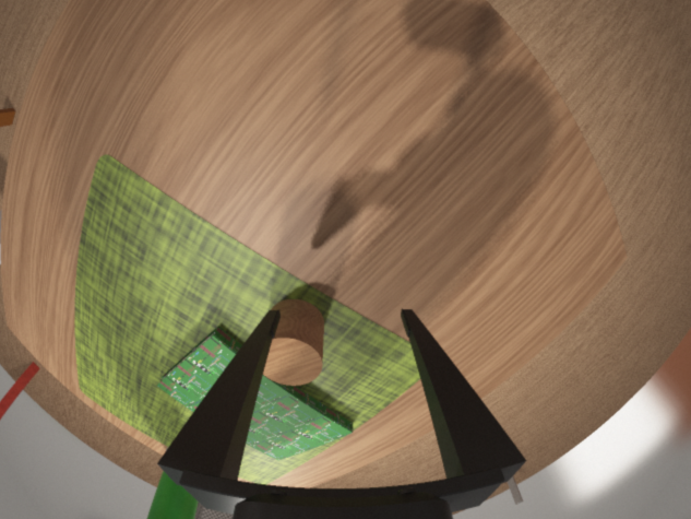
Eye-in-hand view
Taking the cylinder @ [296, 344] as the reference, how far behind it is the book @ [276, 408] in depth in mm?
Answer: 85 millimetres
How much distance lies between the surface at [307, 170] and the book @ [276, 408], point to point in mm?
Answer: 245 millimetres
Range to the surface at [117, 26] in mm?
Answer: 129 millimetres
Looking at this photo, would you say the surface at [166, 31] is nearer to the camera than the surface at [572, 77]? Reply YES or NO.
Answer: YES
